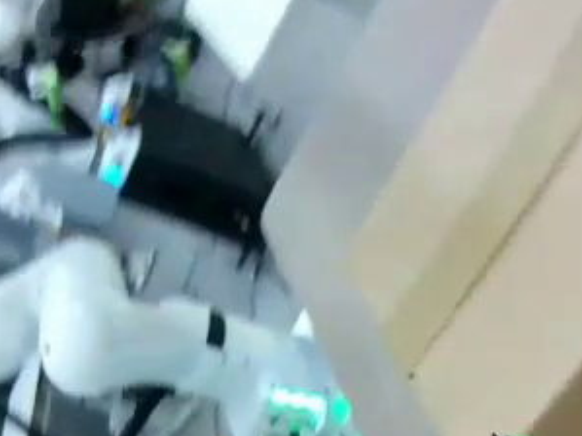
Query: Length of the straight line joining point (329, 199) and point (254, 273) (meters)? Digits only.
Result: 2.189
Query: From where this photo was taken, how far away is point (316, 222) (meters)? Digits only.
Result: 0.856
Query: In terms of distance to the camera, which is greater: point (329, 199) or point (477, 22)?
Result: point (329, 199)
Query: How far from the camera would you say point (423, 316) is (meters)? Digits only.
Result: 0.441
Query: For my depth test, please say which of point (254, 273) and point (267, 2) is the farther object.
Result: point (254, 273)
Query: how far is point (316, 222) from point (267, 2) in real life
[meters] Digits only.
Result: 0.897
